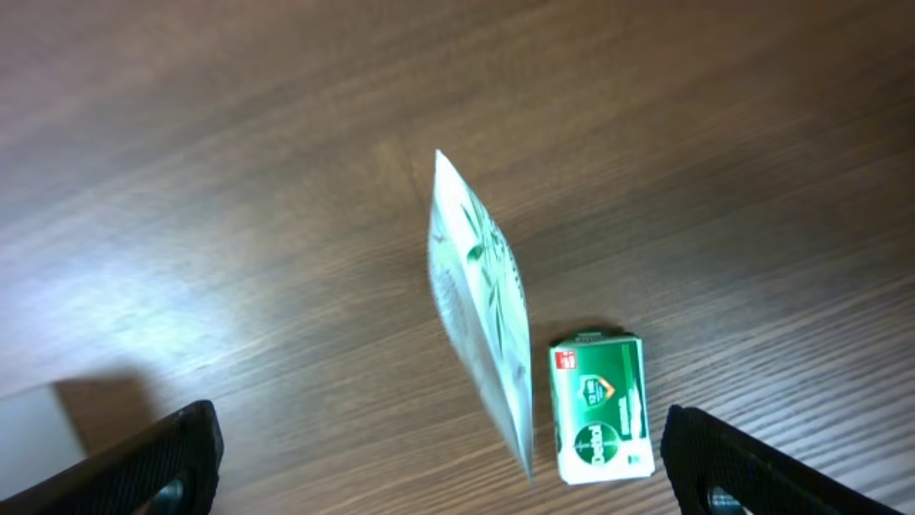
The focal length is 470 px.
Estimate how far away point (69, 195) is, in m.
0.325
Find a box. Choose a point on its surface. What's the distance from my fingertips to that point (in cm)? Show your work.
Where the fingertips would meet: pixel (452, 426), depth ≈ 9.5 cm
Box: pixel (595, 358), depth ≈ 28.7 cm
Forward = object depth − fingertip depth = 28.7 − 9.5 = 19.2 cm
Right of the fingertips ≈ 8.8 cm
Down from the fingertips ≈ 2.8 cm
Total distance = √(forward² + right² + down²) = √(19.2² + 8.8² + 2.8²) = 21.3 cm
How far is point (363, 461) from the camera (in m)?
0.320
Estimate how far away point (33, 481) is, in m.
0.323
